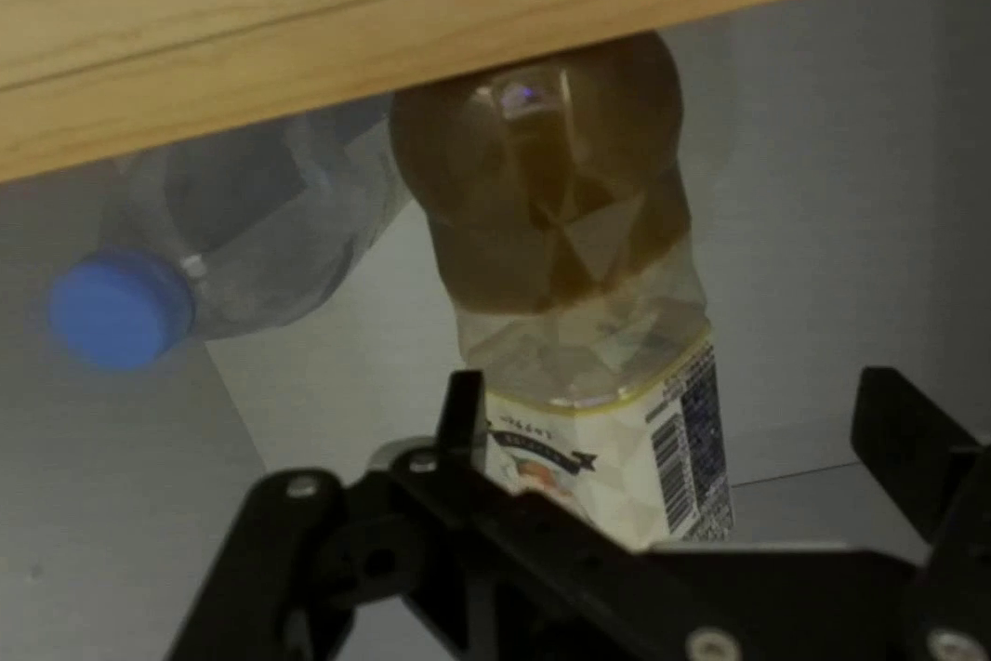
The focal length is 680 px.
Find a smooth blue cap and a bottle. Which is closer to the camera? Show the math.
Smooth blue cap: pixel (120, 301), depth ≈ 17.4 cm
Bottle: pixel (533, 141), depth ≈ 14.3 cm
Comparison: 14.3 < 17.4
Closer: bottle
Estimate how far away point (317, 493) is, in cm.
10.4
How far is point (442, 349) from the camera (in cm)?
47.5
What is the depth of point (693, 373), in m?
0.188
